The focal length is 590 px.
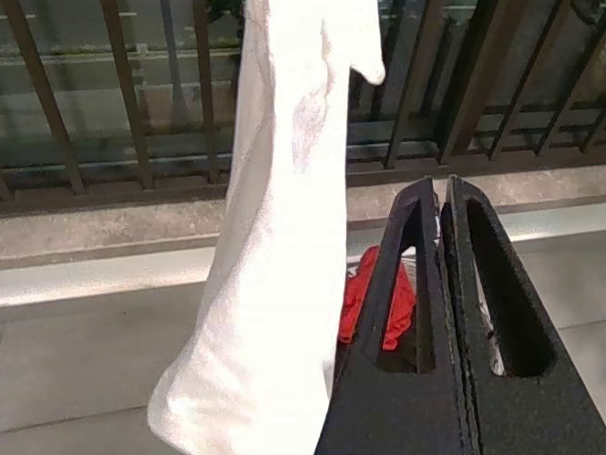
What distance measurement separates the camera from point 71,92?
107.7cm

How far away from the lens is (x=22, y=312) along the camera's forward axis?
4.577 ft

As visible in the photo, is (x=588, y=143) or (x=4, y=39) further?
(x=588, y=143)

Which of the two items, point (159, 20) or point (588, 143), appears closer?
point (159, 20)

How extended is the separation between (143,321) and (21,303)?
0.828ft

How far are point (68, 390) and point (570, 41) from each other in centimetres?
127.5

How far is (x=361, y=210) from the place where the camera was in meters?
1.319

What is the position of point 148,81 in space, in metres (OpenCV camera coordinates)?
(-0.265, -0.257, 1.080)

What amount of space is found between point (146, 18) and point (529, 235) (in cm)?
102.8

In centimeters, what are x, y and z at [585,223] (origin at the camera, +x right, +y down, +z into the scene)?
(74.6, -1.0, 147.7)

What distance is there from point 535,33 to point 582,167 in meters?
0.431

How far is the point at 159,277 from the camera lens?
1.369 meters

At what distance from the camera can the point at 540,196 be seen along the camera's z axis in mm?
1329

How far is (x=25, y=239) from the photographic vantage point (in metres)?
1.226

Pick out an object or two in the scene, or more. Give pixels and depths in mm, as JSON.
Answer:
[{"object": "pale tiled balcony floor", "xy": [31, 370], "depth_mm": 1352}]

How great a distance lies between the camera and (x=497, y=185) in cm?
133.1

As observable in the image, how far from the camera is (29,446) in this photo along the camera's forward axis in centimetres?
125.7
